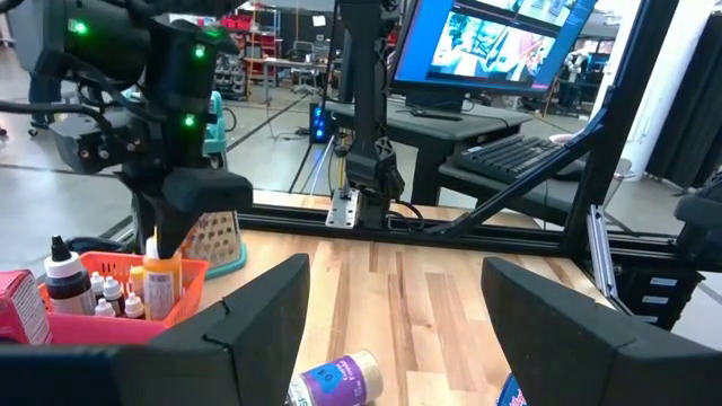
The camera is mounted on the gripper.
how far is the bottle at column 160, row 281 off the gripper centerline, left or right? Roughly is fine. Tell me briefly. Best guess: 9 in to the left.
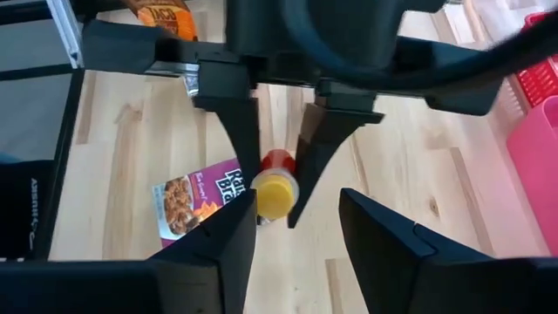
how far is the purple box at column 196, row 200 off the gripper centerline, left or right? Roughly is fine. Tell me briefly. Best guess: 4 in to the left.
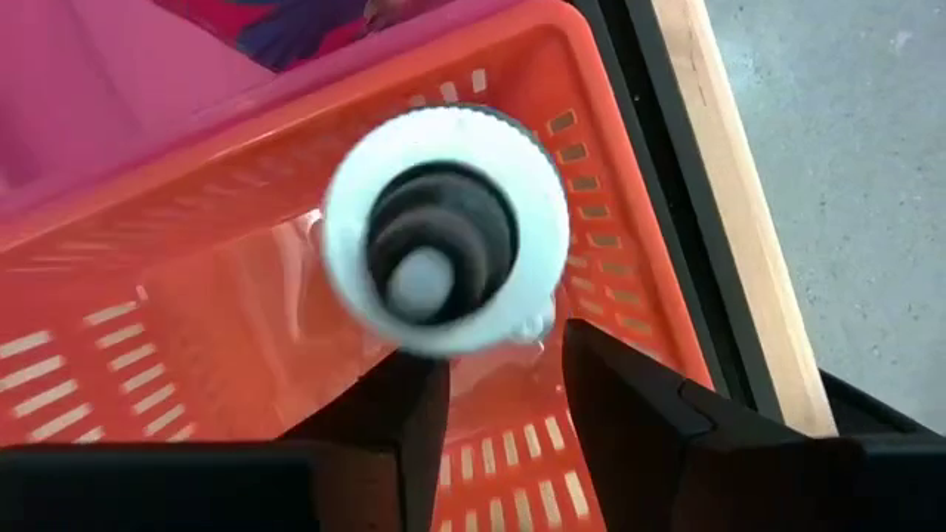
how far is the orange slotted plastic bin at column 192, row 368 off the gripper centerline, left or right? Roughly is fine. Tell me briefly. Best guess: 4 in to the left.
